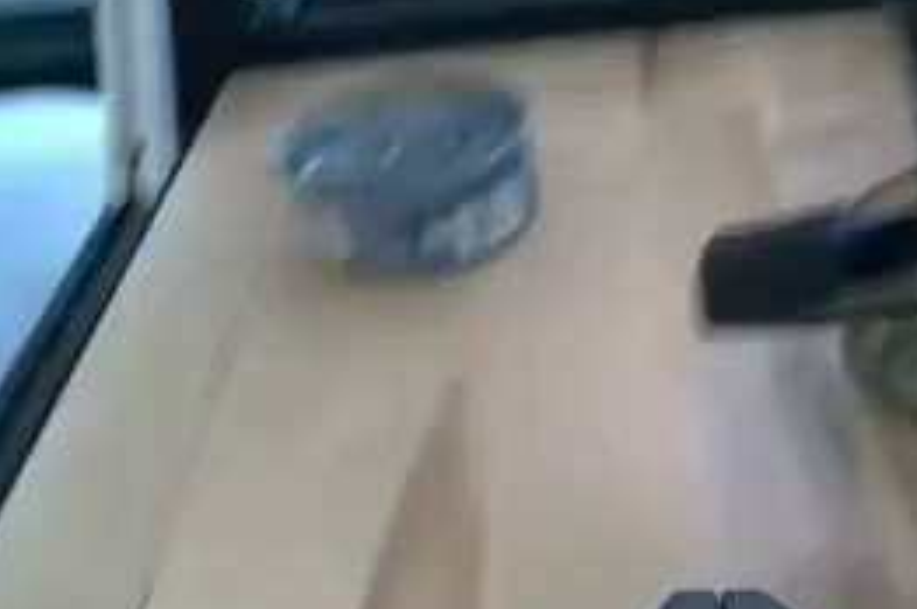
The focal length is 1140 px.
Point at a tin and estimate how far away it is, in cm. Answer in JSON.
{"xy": [404, 162], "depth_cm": 36.6}
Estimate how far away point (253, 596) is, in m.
0.27
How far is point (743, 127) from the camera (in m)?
0.43
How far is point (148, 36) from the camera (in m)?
0.44
